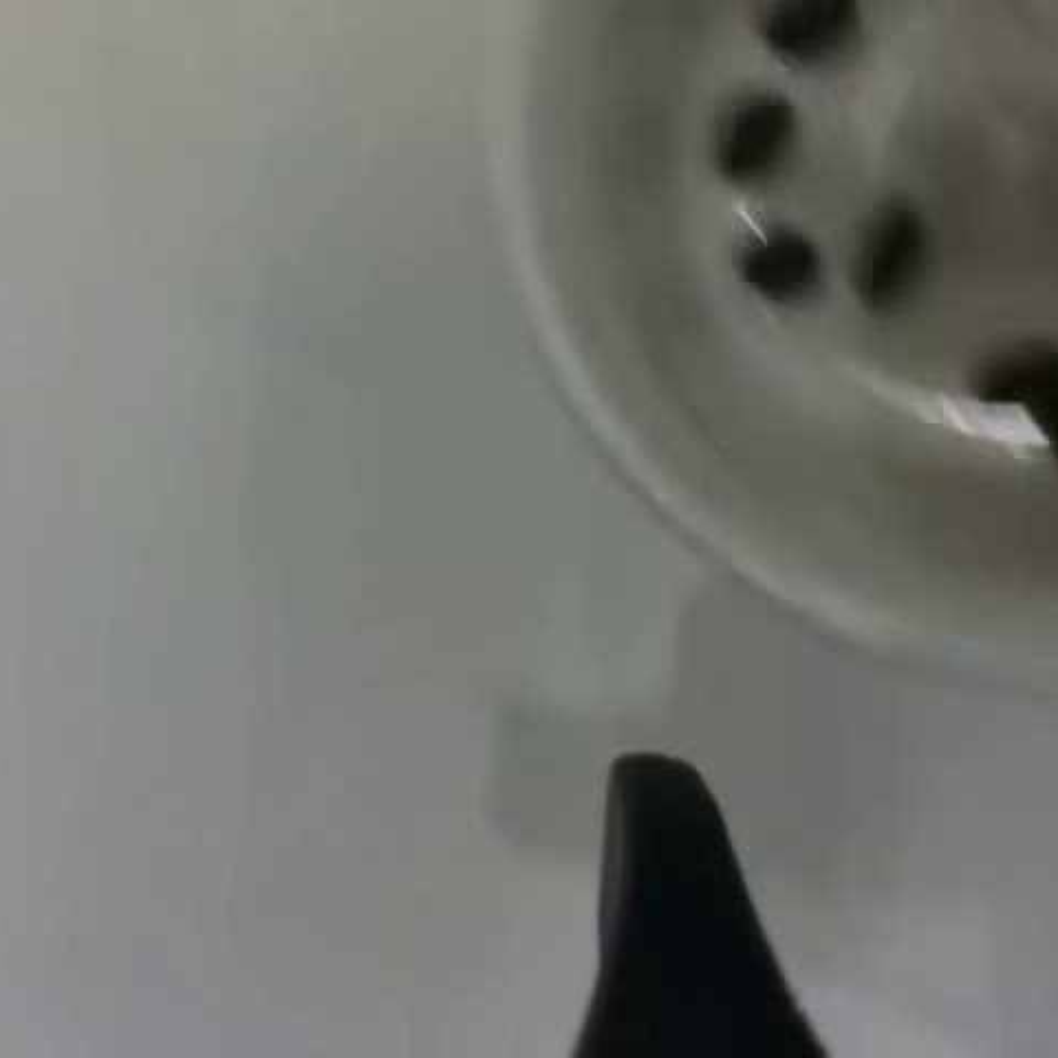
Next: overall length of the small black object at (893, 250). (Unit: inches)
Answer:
0.4
